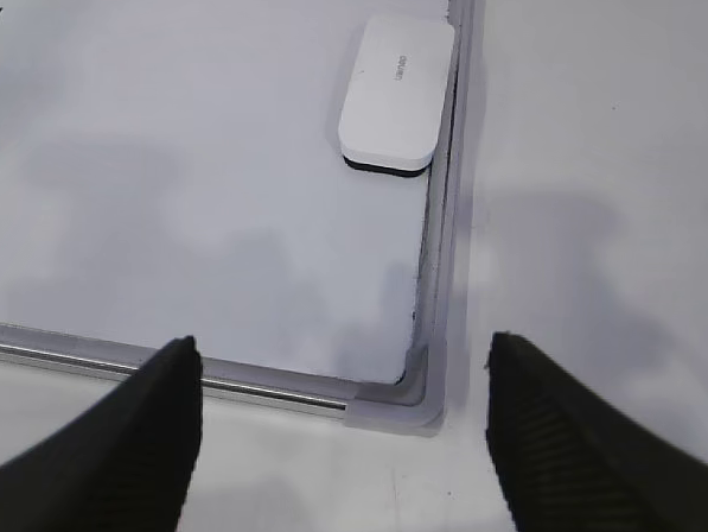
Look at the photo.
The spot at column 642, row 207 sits 37.1 cm from the camera.
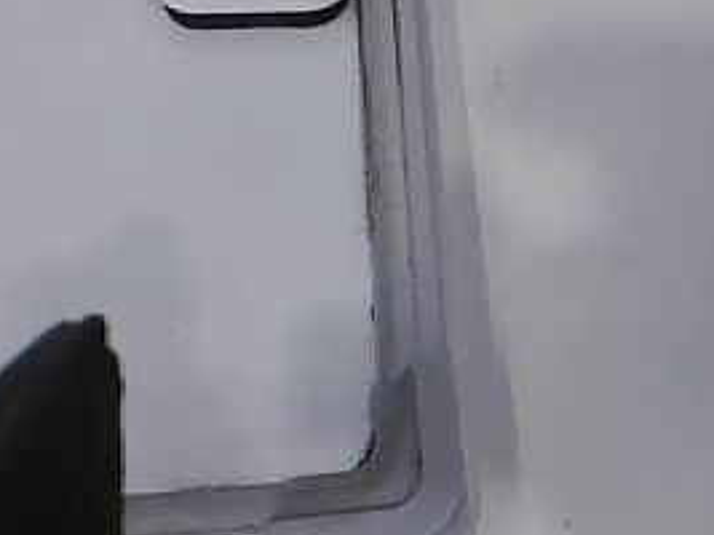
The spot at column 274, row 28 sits 38.3 cm from the camera.
